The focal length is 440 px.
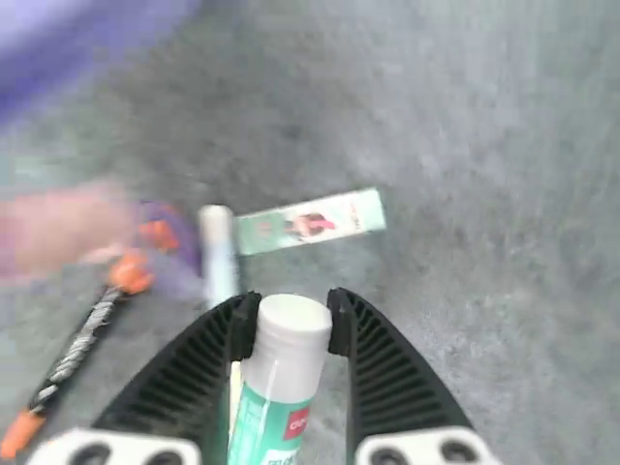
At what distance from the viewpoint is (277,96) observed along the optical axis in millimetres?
196

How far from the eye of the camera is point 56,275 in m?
0.204

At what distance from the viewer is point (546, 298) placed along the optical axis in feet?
0.628

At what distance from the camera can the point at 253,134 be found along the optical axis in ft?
0.646

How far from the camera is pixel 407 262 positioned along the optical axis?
0.639ft

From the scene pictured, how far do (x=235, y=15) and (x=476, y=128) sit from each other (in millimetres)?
117

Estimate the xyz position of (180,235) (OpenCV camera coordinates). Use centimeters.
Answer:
(-6.4, 0.1, 20.1)

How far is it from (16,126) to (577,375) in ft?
0.910

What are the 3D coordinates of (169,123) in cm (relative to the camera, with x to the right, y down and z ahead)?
(-6.8, -5.0, 19.9)

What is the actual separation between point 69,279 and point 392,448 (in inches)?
7.17

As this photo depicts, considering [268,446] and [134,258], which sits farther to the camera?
[134,258]

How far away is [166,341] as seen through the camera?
202mm

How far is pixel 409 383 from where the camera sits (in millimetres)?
94

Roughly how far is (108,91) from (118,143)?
24mm

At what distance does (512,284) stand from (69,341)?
0.203 metres

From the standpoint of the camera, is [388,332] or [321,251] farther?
[321,251]

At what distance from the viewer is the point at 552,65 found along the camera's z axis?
18.8cm

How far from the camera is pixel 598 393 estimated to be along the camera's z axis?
19.1 cm

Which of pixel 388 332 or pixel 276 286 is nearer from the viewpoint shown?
pixel 388 332

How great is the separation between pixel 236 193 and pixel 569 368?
0.166 metres

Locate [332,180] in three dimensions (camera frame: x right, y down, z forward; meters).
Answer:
(0.006, -0.024, 0.196)
